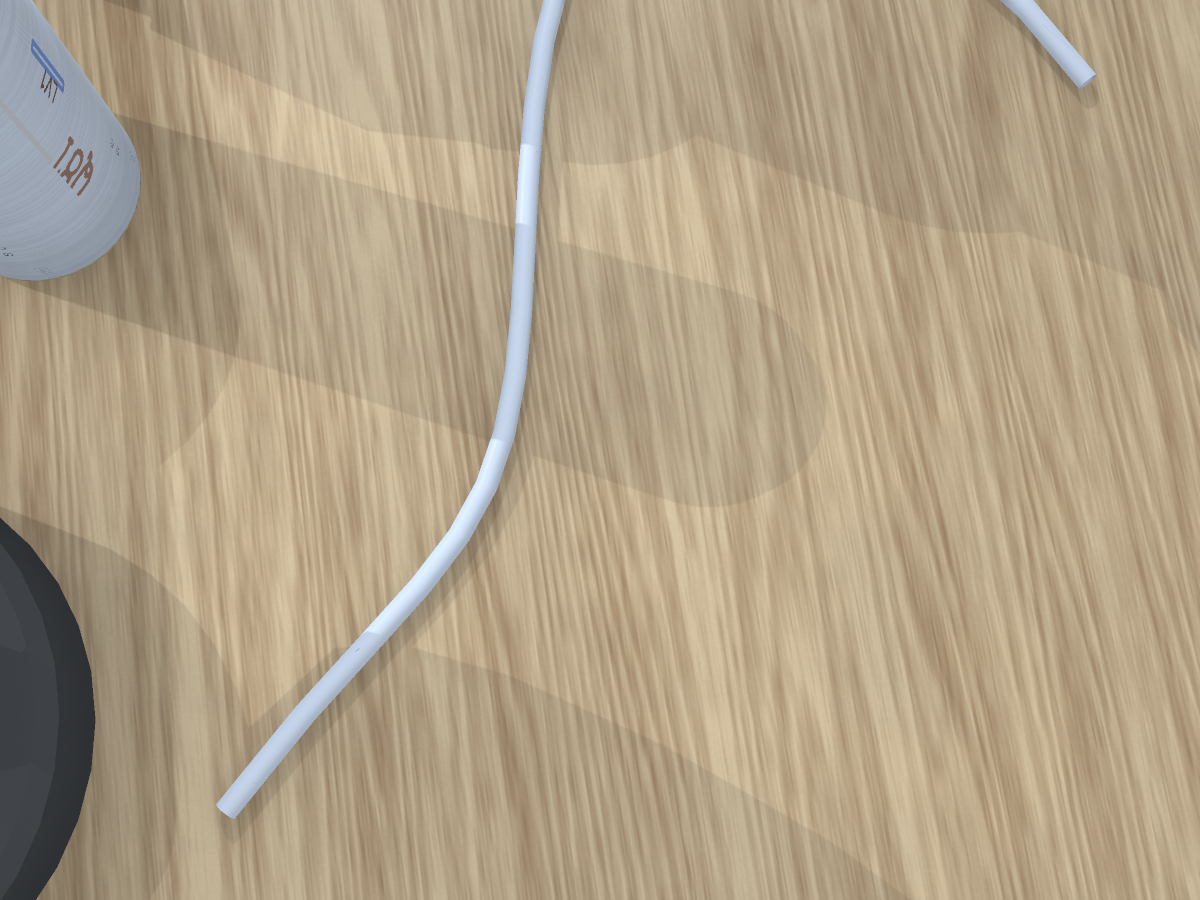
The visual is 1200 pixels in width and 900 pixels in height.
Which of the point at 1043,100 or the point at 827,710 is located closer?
the point at 827,710

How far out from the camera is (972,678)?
38.5cm

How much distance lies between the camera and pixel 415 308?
1.320 ft

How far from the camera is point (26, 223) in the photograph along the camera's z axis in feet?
1.19

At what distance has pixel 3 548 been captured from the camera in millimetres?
356

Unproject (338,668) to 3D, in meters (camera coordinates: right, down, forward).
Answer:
(-0.065, 0.054, 0.377)

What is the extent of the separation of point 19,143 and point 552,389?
142 millimetres

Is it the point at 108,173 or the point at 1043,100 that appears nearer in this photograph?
the point at 108,173

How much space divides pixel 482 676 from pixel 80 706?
0.319ft

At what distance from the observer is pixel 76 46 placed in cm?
41.6

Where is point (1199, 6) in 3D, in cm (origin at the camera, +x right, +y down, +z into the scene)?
(16.8, -12.4, 42.4)

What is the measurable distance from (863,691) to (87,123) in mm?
235

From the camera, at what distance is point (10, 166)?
1.104 ft

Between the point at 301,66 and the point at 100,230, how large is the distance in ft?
0.24

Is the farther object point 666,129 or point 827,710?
point 666,129

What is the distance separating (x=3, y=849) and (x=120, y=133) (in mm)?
178

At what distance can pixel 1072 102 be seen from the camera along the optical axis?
1.369 feet

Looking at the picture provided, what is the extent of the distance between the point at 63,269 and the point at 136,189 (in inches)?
1.12

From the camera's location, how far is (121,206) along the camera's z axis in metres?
0.39

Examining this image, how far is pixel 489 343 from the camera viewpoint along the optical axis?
15.77 inches

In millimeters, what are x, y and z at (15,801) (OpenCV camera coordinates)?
(-132, 79, 341)
